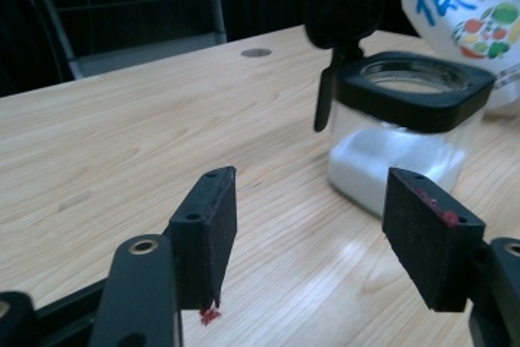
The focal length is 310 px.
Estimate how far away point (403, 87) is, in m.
0.203
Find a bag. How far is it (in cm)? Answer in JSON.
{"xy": [509, 36], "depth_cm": 26.7}
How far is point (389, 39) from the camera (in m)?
0.543
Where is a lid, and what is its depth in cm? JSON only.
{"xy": [432, 81], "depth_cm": 19.3}
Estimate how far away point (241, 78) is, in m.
0.410
